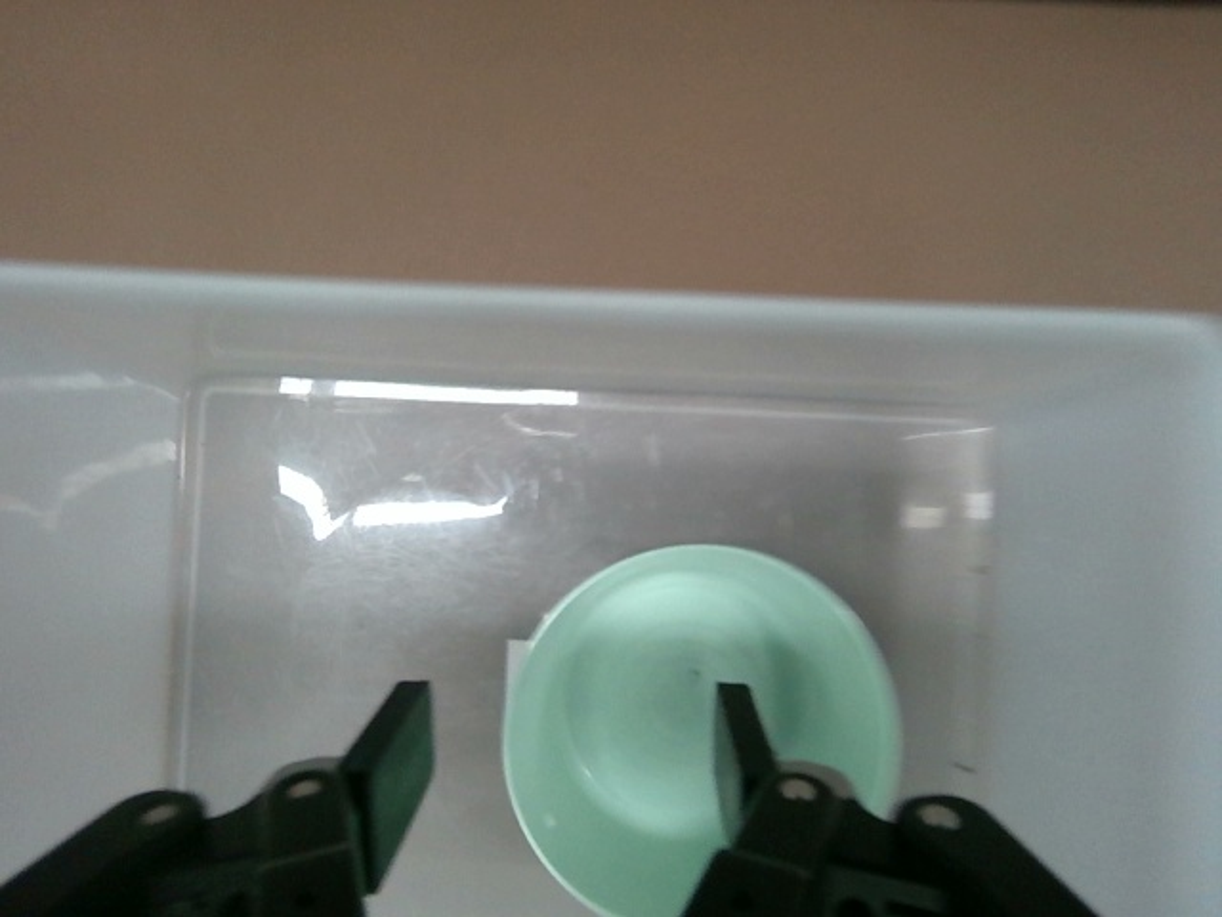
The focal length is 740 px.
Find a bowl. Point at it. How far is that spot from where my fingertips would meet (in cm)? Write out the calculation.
Where the fingertips would meet: at (570, 746), depth ≈ 16.4 cm
Bowl: at (650, 707), depth ≈ 26.9 cm
Forward = object depth - fingertip depth = 26.9 - 16.4 = 10.5 cm
Right of the fingertips ≈ 2.2 cm
Down from the fingertips ≈ 2.6 cm
Total distance = sqrt(forward^2 + right^2 + down^2) = sqrt(10.5^2 + 2.2^2 + 2.6^2) = 11.0 cm
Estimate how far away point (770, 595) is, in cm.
26.3
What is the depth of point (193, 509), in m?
0.27
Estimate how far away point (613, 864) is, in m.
0.24
